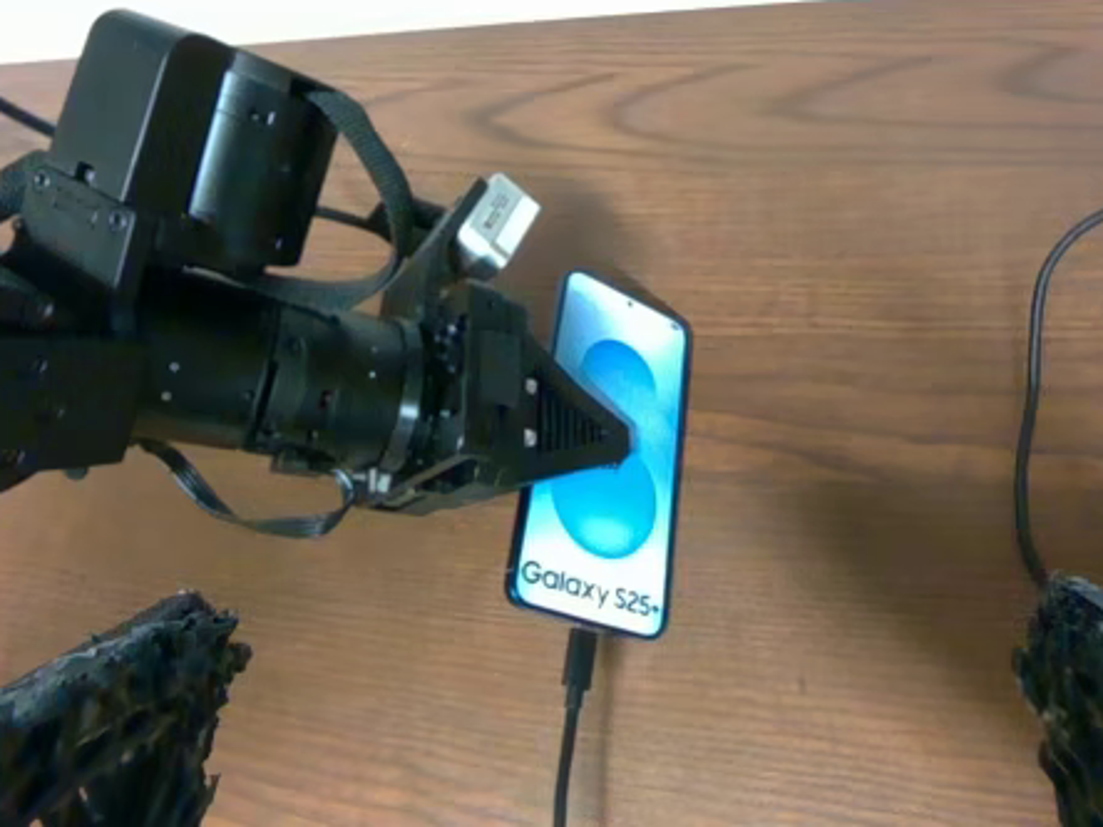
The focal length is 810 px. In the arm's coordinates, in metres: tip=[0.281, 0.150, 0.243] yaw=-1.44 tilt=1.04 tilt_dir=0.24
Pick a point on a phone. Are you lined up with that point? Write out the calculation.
Phone: pixel (594, 525)
Where the gripper would land if lowered vertically: below the picture
Error right in the picture ≈ -0.047 m
Error up in the picture ≈ 0.114 m
Picture right, in the arm's axes = (cos(yaw), sin(yaw)) = (cos(-1.44), sin(-1.44)) = (0.130, -0.991)
Picture up, in the arm's axes = (-sin(yaw), cos(yaw)) = (0.991, 0.130)
Move = error right × picture right + error up × picture up = -0.047 × (0.130, -0.991) + 0.114 × (0.991, 0.130) = (0.107, 0.061) m
New position = tip + move = (0.281, 0.150) + (0.107, 0.061) = (0.388, 0.211) m
Distance to move = √(0.107² + 0.061²) = 0.123 m
Lined up (within 0.02 m)? 0.123 ≥ 0.02, so no
